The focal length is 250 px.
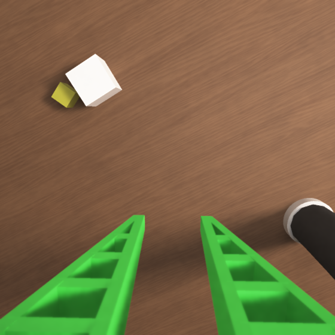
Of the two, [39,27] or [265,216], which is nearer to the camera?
[39,27]

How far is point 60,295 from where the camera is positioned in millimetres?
62

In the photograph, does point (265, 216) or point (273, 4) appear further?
point (265, 216)

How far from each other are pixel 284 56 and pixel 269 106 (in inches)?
3.35

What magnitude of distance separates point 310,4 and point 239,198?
345 mm

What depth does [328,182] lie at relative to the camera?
47.3 centimetres

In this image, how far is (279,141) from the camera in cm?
45.5

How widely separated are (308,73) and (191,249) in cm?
38.6

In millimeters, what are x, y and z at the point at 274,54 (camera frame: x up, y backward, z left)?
(189, -422, -179)

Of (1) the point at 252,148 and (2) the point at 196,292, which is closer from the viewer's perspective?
(1) the point at 252,148

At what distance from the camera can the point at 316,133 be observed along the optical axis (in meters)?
0.452

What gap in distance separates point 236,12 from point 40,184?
1.501ft

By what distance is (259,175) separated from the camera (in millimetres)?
470

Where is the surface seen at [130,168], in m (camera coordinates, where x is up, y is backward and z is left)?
(-0.002, -0.467, 0.068)

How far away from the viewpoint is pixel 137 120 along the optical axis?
44.8cm

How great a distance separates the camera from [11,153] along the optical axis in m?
0.461

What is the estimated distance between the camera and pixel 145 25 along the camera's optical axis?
41.3cm
